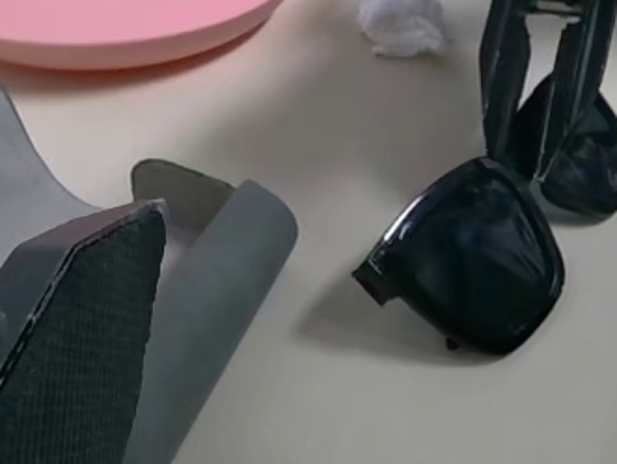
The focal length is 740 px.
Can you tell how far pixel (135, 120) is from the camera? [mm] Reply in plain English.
The z-distance from the camera to pixel (135, 120) is 288 mm.
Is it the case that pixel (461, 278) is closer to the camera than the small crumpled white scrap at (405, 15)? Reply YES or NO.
YES.
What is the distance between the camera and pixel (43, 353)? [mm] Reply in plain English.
Measured from the camera, pixel (43, 353) is 69 mm away.
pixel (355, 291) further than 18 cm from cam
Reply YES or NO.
YES.
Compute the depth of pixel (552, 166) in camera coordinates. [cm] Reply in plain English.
The range from the camera to pixel (552, 166) is 23.8 cm.
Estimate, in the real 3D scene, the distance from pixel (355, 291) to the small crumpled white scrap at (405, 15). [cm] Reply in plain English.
The 3D distance between pixel (355, 291) and the small crumpled white scrap at (405, 15) comes to 15.4 cm.
